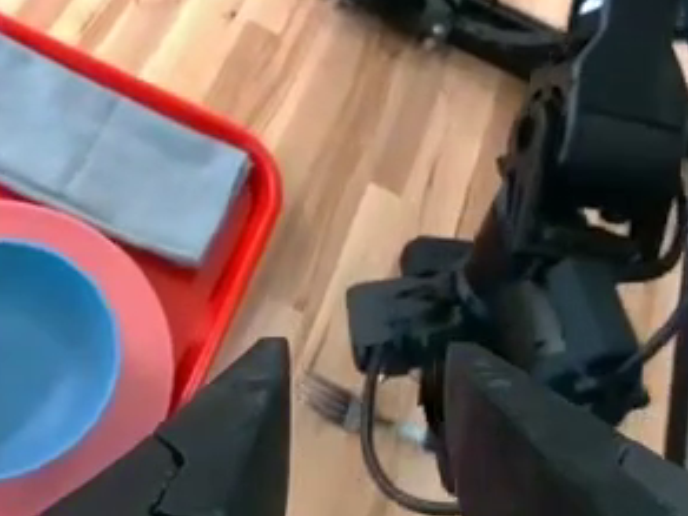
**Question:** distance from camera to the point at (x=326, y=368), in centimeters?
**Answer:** 59.9

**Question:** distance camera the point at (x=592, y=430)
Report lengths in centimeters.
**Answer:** 8.0

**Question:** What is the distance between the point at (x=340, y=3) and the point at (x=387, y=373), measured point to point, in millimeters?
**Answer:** 464

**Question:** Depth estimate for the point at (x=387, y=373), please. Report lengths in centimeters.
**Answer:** 45.1

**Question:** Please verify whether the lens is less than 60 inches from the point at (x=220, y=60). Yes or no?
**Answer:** yes

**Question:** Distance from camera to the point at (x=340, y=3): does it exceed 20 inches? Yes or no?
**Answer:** yes

